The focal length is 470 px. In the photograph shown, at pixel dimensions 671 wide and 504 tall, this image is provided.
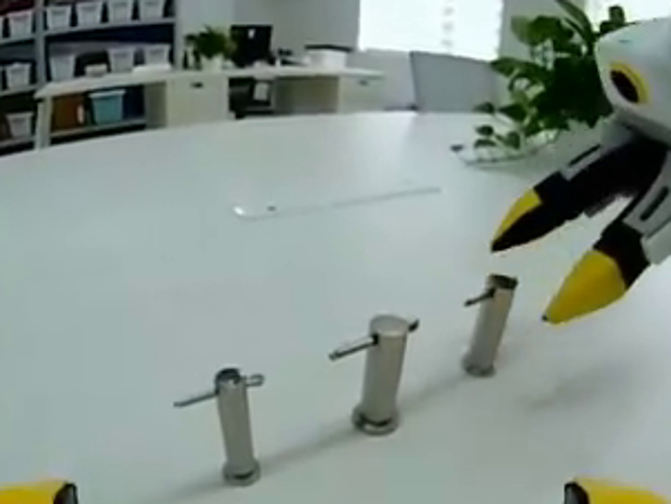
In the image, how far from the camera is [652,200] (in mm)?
216

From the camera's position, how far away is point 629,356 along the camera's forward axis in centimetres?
31.3

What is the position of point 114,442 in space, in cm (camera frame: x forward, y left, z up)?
(21.5, 11.7, -10.0)

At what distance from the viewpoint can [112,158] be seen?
29.75 inches

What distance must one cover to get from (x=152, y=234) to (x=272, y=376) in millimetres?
254

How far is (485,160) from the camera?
0.845 metres

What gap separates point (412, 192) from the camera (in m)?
0.629

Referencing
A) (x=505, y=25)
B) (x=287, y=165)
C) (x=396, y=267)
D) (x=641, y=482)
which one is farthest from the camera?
(x=505, y=25)

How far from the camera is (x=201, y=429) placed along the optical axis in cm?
23.3

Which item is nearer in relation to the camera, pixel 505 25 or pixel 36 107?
pixel 505 25

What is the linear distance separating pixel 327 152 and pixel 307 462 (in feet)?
2.178

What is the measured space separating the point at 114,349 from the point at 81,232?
0.235 m

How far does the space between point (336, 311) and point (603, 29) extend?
33.28 inches

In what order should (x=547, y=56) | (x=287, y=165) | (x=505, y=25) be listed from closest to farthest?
(x=287, y=165), (x=547, y=56), (x=505, y=25)

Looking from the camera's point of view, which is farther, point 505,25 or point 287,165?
point 505,25

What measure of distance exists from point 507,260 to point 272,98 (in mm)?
3926

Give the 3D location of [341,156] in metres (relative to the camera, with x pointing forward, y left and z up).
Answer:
(0.798, -0.011, 0.164)

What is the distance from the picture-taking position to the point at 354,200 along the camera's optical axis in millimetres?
581

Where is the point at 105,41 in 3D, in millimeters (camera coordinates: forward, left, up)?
(4197, 2377, 2277)

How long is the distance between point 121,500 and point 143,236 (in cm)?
31.7

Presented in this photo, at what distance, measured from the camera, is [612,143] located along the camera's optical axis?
0.257 meters

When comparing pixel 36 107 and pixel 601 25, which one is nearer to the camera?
pixel 601 25

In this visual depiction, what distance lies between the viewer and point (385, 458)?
0.224 m
